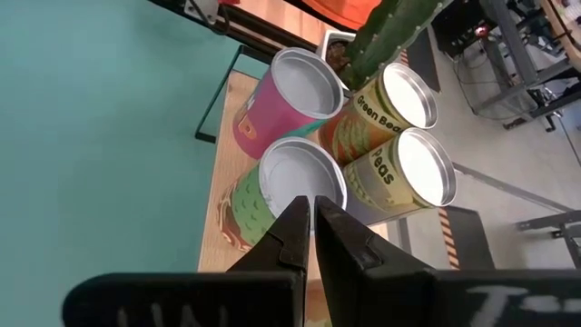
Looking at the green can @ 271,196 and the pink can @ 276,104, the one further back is the pink can.
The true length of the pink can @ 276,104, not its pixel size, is 0.102 m.
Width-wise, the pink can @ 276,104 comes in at 0.052 m.
